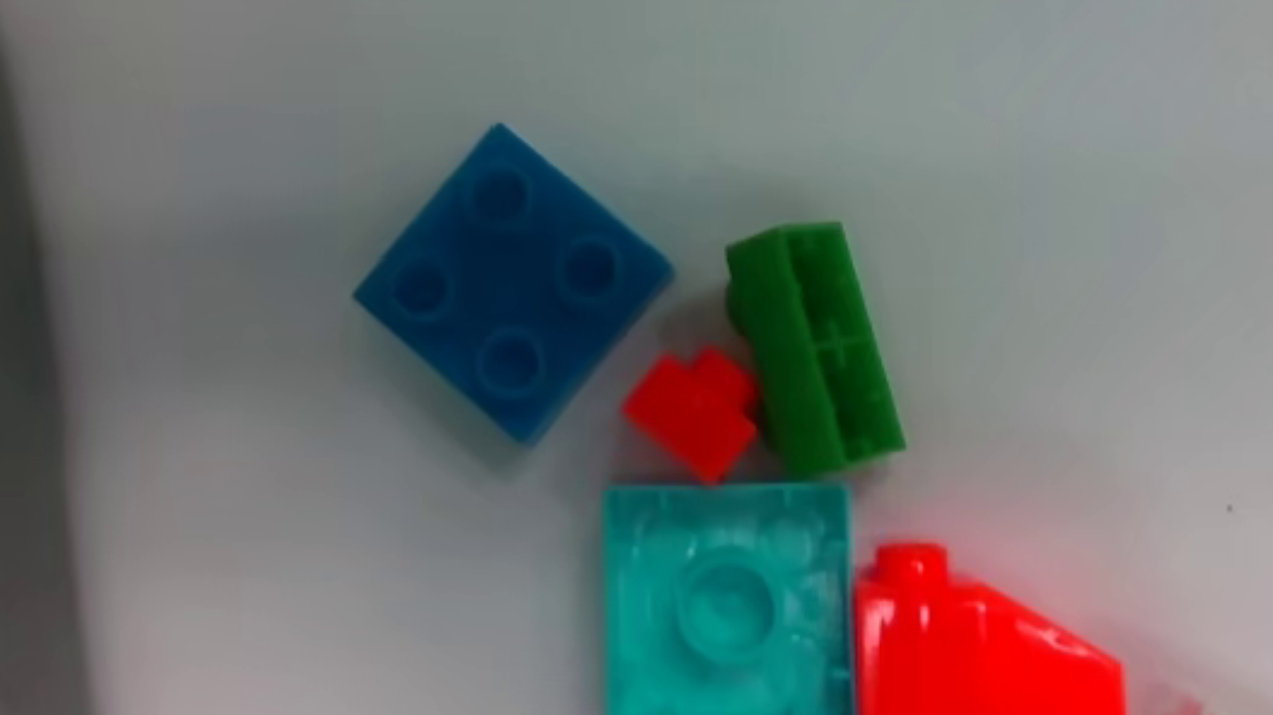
> If you trim the photo inward from its left edge, which gets cut off first, the blue block at (515, 281) or the green block at (795, 293)?
The blue block
> To move the blue block at (515, 281) onto the spot of the green block at (795, 293) by the shortest path, which way does it go in the image, left or right?
Right
